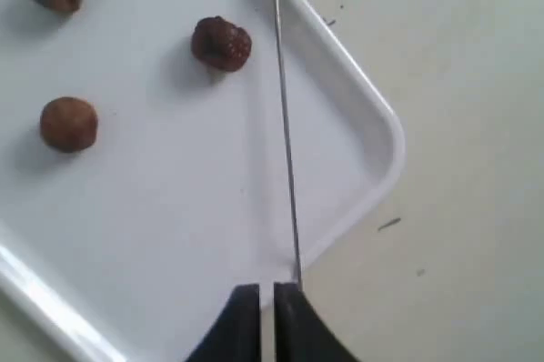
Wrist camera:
Give the straight-line distance between the metal skewer at (277, 23) and the tool tip. Give it in cm. Number only.

15.4

gripper to the white tray at (121, 243): go left or go right?

left

how far in front of the tool tip is the white tray at (121, 243), along the approach
Give it in cm. Number only.

10.2

